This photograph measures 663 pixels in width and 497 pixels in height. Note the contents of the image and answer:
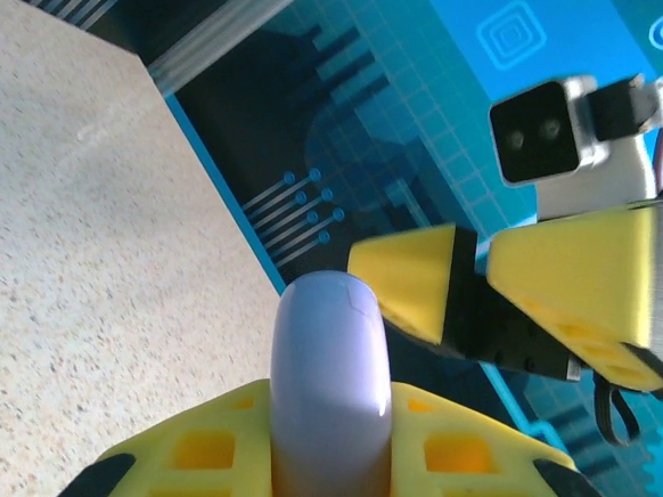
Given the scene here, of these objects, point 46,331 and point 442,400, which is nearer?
point 442,400

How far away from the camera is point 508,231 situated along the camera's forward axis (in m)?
0.12

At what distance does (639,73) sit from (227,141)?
0.60 meters

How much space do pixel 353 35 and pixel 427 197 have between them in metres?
0.27

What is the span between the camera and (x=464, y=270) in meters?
0.22

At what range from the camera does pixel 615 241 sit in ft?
0.36

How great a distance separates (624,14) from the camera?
1.929 ft

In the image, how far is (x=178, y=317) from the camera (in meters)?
0.43

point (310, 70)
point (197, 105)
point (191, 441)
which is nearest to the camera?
point (191, 441)

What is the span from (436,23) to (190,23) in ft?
1.21

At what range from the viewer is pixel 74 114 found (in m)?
0.45

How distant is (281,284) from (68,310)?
42.0cm

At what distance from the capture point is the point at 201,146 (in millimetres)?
735

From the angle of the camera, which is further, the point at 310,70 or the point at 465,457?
the point at 310,70

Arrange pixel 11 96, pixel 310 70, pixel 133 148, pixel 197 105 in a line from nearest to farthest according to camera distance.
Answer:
pixel 11 96 → pixel 133 148 → pixel 310 70 → pixel 197 105

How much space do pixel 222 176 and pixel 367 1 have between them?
1.154 ft

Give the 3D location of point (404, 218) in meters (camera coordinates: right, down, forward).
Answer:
(0.112, -0.046, 0.682)

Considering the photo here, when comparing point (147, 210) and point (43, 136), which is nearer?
point (43, 136)

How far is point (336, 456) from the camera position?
6.4 cm

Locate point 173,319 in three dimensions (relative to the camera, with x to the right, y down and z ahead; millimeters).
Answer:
(-151, 68, 421)

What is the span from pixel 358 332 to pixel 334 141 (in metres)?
0.65

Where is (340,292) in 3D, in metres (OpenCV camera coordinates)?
(0.001, 0.008, 0.078)

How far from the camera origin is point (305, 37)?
0.68m
